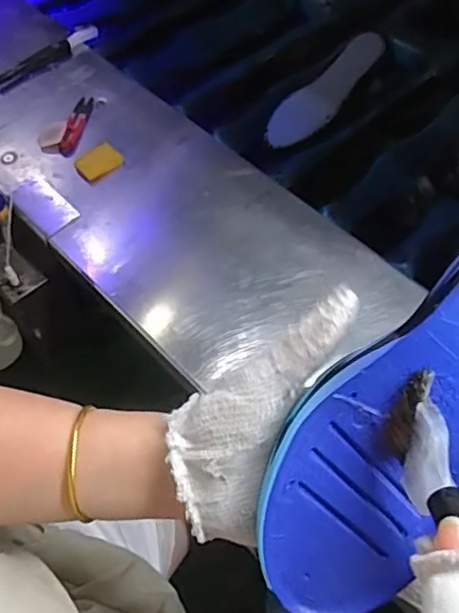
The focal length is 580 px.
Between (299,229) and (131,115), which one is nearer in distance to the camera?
(299,229)

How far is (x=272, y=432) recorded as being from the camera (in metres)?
0.293

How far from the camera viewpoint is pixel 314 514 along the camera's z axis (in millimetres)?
292

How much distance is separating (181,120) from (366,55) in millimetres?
271

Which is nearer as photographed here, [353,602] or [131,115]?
[353,602]

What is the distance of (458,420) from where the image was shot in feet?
0.912

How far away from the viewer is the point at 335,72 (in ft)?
2.567

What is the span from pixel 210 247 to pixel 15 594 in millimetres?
434

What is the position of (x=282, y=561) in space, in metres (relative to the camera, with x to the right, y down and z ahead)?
(0.026, 0.122, 0.289)

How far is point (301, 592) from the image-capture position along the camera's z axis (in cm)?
28.9

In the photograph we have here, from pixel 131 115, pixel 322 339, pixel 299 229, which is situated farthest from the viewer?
pixel 131 115

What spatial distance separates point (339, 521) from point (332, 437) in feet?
0.138

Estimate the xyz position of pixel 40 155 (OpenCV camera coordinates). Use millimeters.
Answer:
(-233, -186, 708)

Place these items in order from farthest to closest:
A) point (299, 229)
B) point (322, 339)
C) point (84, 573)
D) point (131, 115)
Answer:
point (131, 115) → point (299, 229) → point (84, 573) → point (322, 339)

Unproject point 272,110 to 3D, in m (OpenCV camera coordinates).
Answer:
(0.060, -0.270, 0.791)

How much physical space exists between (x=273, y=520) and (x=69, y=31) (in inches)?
30.00

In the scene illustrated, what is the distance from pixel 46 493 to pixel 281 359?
144 mm

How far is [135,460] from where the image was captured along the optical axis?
31.8cm

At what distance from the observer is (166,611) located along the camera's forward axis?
16.74 inches

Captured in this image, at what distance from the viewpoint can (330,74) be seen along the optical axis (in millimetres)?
783

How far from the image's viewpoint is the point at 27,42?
81.8 centimetres

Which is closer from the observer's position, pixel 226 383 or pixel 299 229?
pixel 226 383
